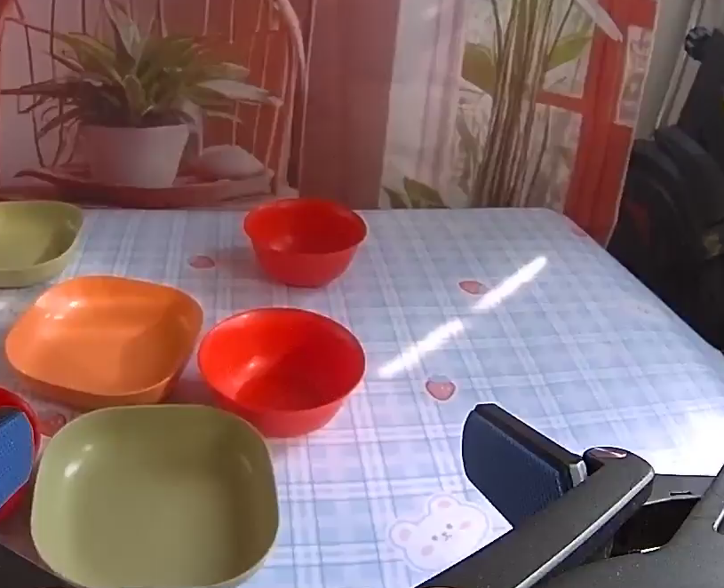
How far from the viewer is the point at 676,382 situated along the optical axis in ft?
1.85

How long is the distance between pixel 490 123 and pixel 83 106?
544mm

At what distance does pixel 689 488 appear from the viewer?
8.7 centimetres

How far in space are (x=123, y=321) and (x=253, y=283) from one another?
137 mm

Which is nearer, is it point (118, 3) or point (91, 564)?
point (91, 564)

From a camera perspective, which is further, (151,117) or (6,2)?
(151,117)

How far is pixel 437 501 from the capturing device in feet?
1.43

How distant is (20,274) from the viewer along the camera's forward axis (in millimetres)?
553

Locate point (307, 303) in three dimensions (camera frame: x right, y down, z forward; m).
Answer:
(-0.050, 0.009, 0.614)

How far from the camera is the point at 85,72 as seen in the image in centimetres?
73.8

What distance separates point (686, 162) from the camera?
950mm

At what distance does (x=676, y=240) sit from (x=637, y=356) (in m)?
0.48

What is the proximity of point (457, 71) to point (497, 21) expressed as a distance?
8.8 cm

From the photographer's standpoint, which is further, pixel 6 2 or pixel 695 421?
pixel 6 2

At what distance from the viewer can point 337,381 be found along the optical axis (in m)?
0.49

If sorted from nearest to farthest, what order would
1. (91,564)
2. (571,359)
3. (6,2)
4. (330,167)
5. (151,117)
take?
(91,564) < (571,359) < (6,2) < (151,117) < (330,167)

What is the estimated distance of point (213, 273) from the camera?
2.107ft

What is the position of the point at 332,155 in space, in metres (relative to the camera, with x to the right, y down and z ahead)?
(-0.038, -0.185, 0.885)

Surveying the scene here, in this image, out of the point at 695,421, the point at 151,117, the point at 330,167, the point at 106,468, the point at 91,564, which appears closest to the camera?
the point at 91,564

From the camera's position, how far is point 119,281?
1.821ft

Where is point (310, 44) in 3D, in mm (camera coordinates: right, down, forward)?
(-58, -308, 784)

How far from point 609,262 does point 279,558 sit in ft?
1.75

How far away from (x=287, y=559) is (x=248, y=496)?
4.9cm
